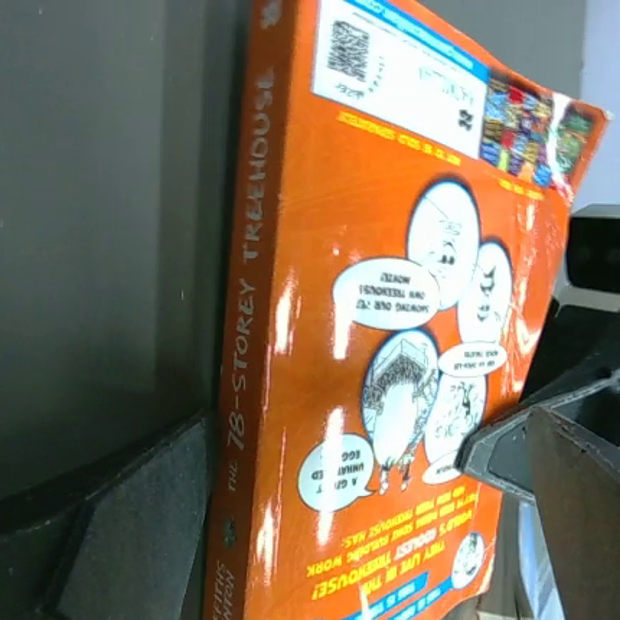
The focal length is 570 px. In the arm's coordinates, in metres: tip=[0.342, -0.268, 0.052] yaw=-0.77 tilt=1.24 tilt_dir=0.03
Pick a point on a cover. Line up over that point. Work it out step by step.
Cover: pixel (408, 172)
Going straight down, the gripper lands at: (344, 416)
Gap right in the image ≈ 0.014 m
Gap up in the image ≈ 0.065 m
Image right, in the arm's axes = (cos(yaw), sin(yaw)) = (cos(-0.77), sin(-0.77)) = (0.718, -0.696)
Image up, in the arm's axes = (-sin(yaw), cos(yaw)) = (0.696, 0.718)
Move = gap right × image right + gap up × image up = 0.014 × (0.718, -0.696) + 0.065 × (0.696, 0.718) = (0.055, 0.037) m
Target = tip + move = (0.342, -0.268) + (0.055, 0.037) = (0.397, -0.231) m
Distance to move = √(0.055² + 0.037²) = 0.066 m
Lined up already (within 0.02 m)? 0.066 ≥ 0.02, so no
